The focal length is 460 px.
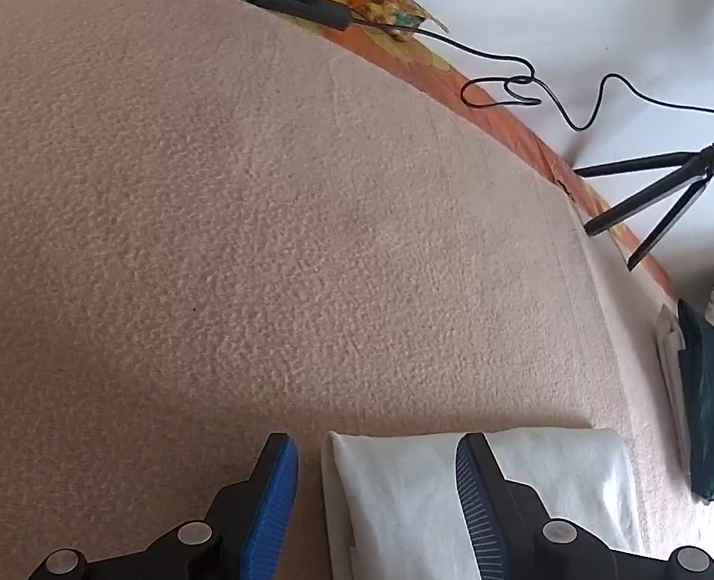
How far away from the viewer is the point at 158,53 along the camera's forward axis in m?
0.166

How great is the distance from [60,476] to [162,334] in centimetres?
4.9

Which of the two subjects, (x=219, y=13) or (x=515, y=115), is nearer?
(x=219, y=13)

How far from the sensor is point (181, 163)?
0.150 m

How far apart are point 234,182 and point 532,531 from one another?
0.145 meters

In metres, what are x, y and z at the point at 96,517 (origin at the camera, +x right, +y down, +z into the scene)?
(-0.064, 0.053, 0.088)

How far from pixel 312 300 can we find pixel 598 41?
0.383 meters

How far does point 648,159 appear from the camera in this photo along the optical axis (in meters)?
0.424

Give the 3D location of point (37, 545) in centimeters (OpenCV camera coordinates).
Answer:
(-7.5, 5.7, 7.5)

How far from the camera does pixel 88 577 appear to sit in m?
0.059

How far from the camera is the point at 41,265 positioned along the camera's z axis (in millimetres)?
106

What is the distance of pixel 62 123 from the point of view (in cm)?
12.6

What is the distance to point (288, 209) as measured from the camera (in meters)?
0.172

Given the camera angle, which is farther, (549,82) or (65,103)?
(549,82)

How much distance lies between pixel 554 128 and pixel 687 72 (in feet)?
0.568

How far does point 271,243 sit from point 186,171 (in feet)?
0.133

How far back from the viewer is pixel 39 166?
116mm

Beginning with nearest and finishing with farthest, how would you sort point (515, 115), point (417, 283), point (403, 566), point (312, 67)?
point (403, 566) < point (417, 283) < point (312, 67) < point (515, 115)

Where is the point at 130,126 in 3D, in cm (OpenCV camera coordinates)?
(-8.1, -5.9, 14.3)

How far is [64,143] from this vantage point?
0.124m

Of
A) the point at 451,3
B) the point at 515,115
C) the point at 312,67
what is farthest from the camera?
the point at 515,115

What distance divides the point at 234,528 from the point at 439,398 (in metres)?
0.118
